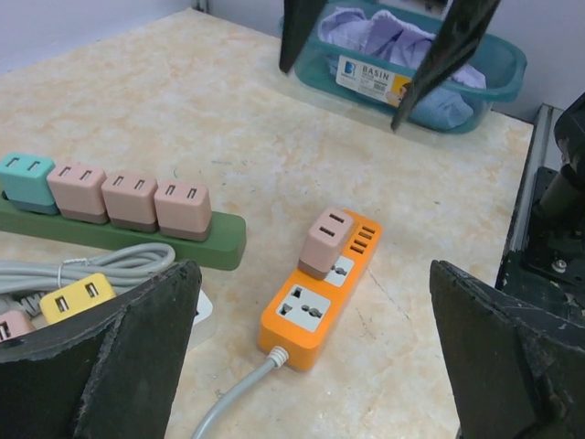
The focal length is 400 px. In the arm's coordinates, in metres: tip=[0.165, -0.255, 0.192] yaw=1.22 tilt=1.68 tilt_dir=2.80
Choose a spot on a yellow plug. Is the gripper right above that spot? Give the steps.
Yellow plug: pixel (79, 296)
Going straight down, the gripper lands at: (293, 435)
Offset right in the picture ≈ -0.141 m
Offset up in the picture ≈ 0.051 m
Picture right, in the arm's axes = (cos(yaw), sin(yaw)) = (cos(1.22), sin(1.22)) = (0.344, 0.939)
Picture up, in the arm's axes = (-sin(yaw), cos(yaw)) = (-0.939, 0.344)
Move = offset right × picture right + offset up × picture up = -0.141 × (0.344, 0.939) + 0.051 × (-0.939, 0.344) = (-0.096, -0.115) m
Goal = tip + move = (0.165, -0.255) + (-0.096, -0.115) = (0.069, -0.370) m
Length of the move = √((-0.096)² + (-0.115)²) = 0.150 m
Lined up (within 0.02 m)? 0.150 ≥ 0.02, so no
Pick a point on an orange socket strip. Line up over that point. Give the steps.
Orange socket strip: pixel (300, 315)
Going straight down, the gripper lands at: (293, 435)
Offset right in the picture ≈ 0.000 m
Offset up in the picture ≈ 0.072 m
Picture right, in the arm's axes = (cos(yaw), sin(yaw)) = (cos(1.22), sin(1.22)) = (0.344, 0.939)
Picture up, in the arm's axes = (-sin(yaw), cos(yaw)) = (-0.939, 0.344)
Move = offset right × picture right + offset up × picture up = 0.000 × (0.344, 0.939) + 0.072 × (-0.939, 0.344) = (-0.068, 0.025) m
Goal = tip + move = (0.165, -0.255) + (-0.068, 0.025) = (0.097, -0.230) m
Length of the move = √((-0.068)² + 0.025²) = 0.072 m
Lined up before the move (within 0.02 m)? 0.072 ≥ 0.02, so no
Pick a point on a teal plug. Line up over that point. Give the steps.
Teal plug: pixel (23, 169)
Going straight down, the gripper lands at: (293, 435)
Offset right in the picture ≈ -0.232 m
Offset up in the picture ≈ 0.164 m
Picture right, in the arm's axes = (cos(yaw), sin(yaw)) = (cos(1.22), sin(1.22)) = (0.344, 0.939)
Picture up, in the arm's axes = (-sin(yaw), cos(yaw)) = (-0.939, 0.344)
Move = offset right × picture right + offset up × picture up = -0.232 × (0.344, 0.939) + 0.164 × (-0.939, 0.344) = (-0.234, -0.161) m
Goal = tip + move = (0.165, -0.255) + (-0.234, -0.161) = (-0.069, -0.416) m
Length of the move = √((-0.234)² + (-0.161)²) = 0.284 m
Lined up before the move (within 0.02 m)? 0.284 ≥ 0.02, so no
